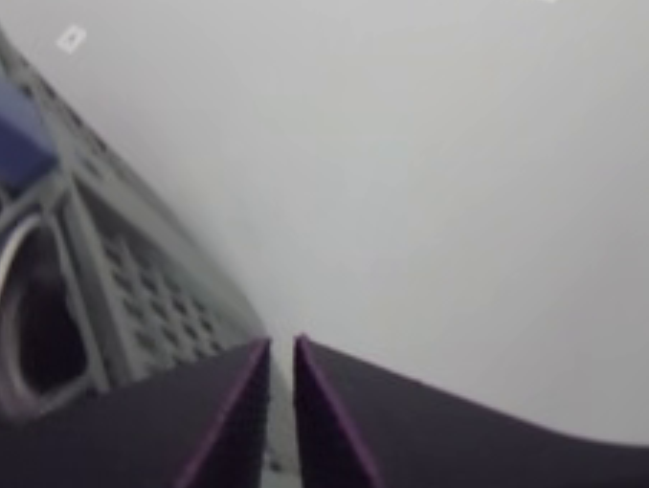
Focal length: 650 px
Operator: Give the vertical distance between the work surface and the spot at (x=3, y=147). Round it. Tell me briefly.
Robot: It's 13 cm up.
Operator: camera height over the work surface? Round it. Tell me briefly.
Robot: The camera is at 20 cm.
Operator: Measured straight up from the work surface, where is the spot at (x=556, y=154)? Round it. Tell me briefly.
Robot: Its height is 0 cm.
